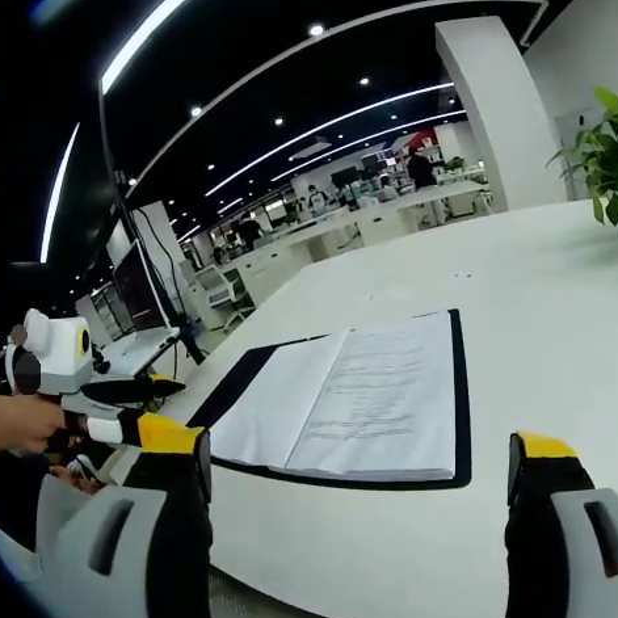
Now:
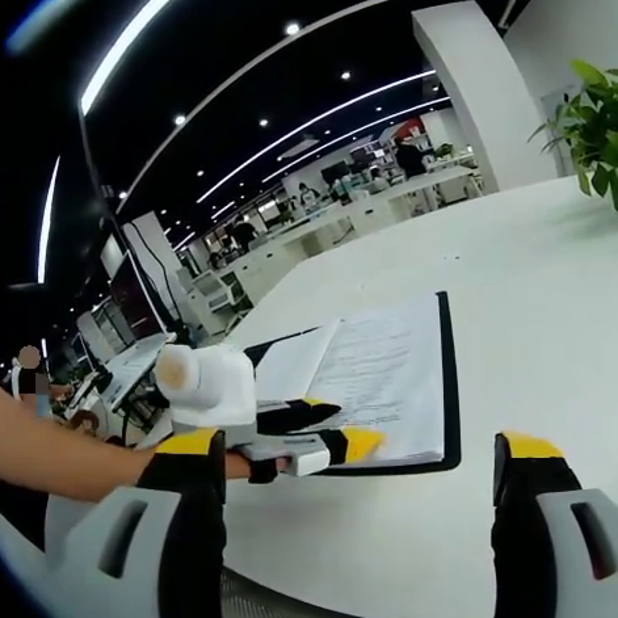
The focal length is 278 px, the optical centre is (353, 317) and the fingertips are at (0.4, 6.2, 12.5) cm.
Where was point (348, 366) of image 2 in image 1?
[358, 377]
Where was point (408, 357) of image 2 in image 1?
[420, 373]
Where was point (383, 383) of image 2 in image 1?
[395, 398]
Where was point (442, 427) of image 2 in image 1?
[453, 444]
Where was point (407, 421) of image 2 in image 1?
[418, 436]
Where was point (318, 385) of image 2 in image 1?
[327, 394]
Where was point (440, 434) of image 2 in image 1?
[451, 452]
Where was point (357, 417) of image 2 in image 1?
[367, 430]
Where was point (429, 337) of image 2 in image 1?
[441, 354]
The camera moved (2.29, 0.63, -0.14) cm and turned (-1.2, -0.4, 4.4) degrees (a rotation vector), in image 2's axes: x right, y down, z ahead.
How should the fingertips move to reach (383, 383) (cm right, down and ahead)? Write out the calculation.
Same point in image 1: (395, 398)
Lens distortion: small
With the camera's turn undone = (395, 398) rotated by (1.2, 0.4, -4.4) degrees = (403, 388)
Parallax in x = 403 - 383 = 20 px
Pixels from centre = 403 - 353 = 50 px
Depth = (focal length · move right - pixels from centre · move ahead) / parallax = (278 · 2.29 - 50 · (-0.14)) / 20 = (636.62 - (-7)) / 20 = 643.62 / 20 = 32.2 cm
Right of the camera ≈ 3.6 cm
Down from the camera ≈ 7.8 cm
From the fingertips = (right, down, depth) - fingertips = (3.6, 7.8, 32.2) - (0.4, 6.2, 12.5) = (3.2, 1.6, 19.7) cm
If I closed now, would that point be between the fingertips? no
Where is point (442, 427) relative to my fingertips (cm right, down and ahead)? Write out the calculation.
Same point in image 1: (453, 444)
Lens distortion: too large to triangulate
Depth by eye ≈ 23.1 cm
Right of the camera ≈ 8.2 cm
Down from the camera ≈ 10.0 cm
From the fingertips = (right, down, depth) - fingertips = (8.2, 10.0, 23.1) - (0.4, 6.2, 12.5) = (7.8, 3.8, 10.6) cm
If I closed now, would that point be between the fingertips? no
